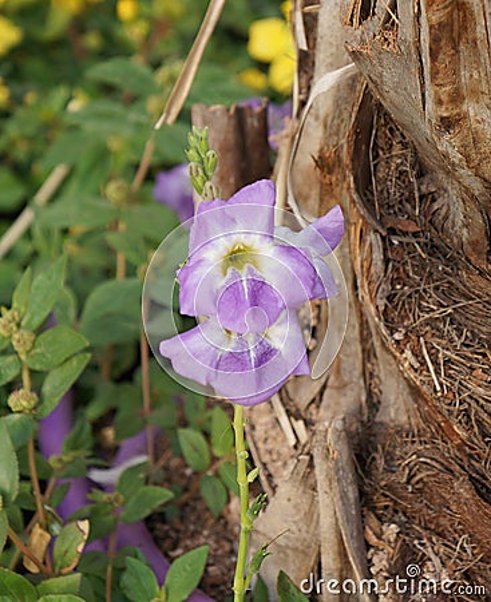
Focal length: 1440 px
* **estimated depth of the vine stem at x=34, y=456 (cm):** 27.4
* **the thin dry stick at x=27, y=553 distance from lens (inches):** 10.3
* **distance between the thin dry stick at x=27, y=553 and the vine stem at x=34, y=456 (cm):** 2.1
